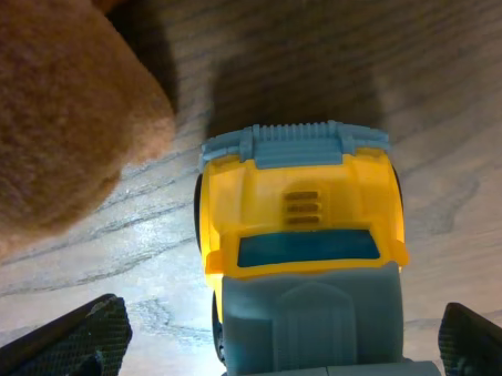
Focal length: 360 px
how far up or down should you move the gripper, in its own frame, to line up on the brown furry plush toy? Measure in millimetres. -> It's 58 mm up.
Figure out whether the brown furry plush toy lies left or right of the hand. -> Confirmed: left.
